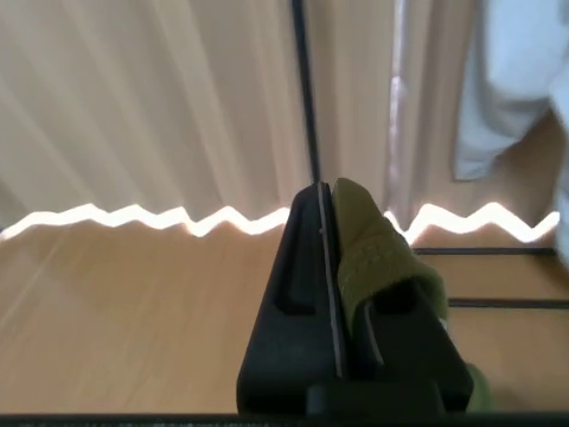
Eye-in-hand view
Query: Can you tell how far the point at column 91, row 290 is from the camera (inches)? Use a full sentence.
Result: As far as I can tell, the point at column 91, row 290 is 47.6 inches from the camera.
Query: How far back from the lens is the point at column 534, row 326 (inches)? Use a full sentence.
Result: The estimated depth of the point at column 534, row 326 from the camera is 35.3 inches.
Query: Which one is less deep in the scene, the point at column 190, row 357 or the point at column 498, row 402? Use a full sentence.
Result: In this photo, of the point at column 190, row 357 and the point at column 498, row 402, the one closer to the camera is the point at column 498, row 402.
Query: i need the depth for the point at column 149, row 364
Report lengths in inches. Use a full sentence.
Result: Relative to the camera, the point at column 149, row 364 sits at a depth of 39.7 inches.
